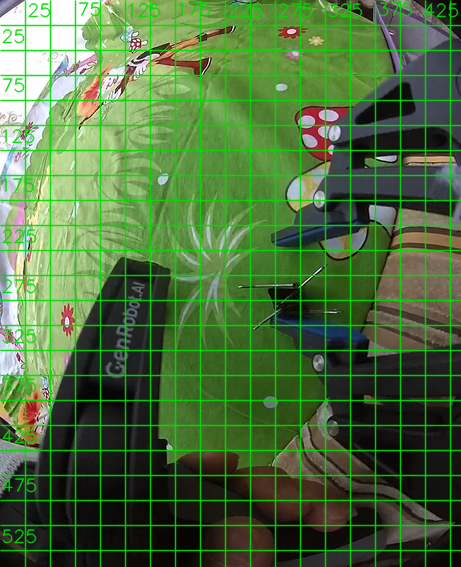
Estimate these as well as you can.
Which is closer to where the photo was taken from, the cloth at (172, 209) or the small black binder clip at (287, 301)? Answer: small black binder clip
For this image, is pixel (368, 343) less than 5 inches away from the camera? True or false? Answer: true
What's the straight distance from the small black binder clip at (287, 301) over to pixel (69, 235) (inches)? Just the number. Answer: 9.1
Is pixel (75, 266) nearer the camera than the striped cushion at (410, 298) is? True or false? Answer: false
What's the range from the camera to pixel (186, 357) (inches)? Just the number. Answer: 6.0
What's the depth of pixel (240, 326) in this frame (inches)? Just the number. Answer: 5.5
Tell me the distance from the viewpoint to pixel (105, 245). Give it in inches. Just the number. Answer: 7.0
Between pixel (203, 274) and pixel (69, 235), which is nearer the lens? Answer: pixel (203, 274)
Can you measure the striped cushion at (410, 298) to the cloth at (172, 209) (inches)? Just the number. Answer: 6.3
